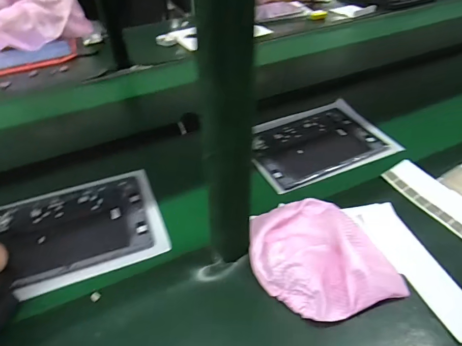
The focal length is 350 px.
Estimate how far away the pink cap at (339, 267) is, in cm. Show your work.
Endpoints: (255, 278), (403, 278)
Physical span ~ 20.9 cm
Apparent span = 403 - 255 = 148 px
Distance = focal length * physical span / apparent span = 350 * 20.9 / 148 = 49.4 cm
